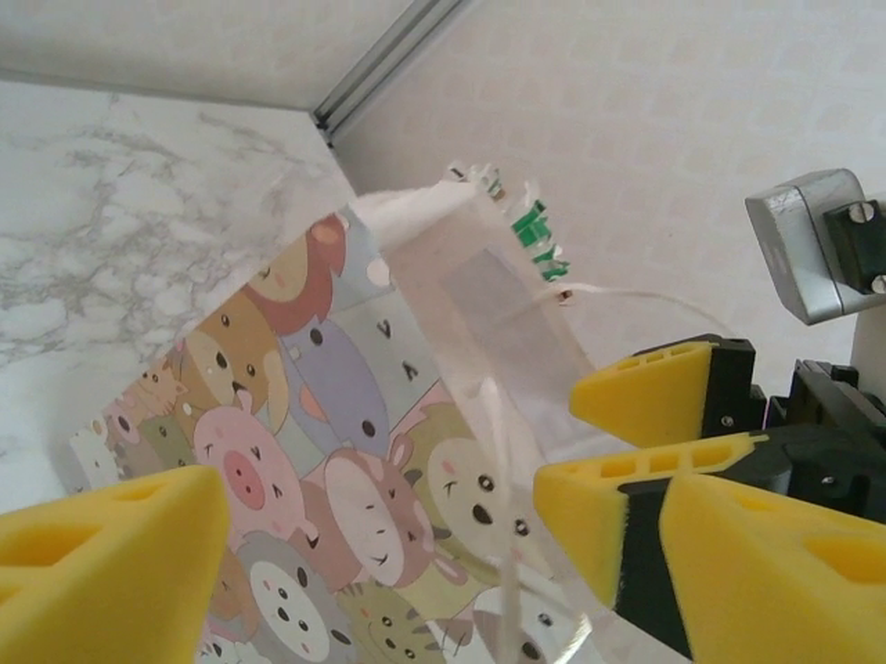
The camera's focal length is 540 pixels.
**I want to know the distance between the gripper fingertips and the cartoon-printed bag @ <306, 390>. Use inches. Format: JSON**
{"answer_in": 4.0}

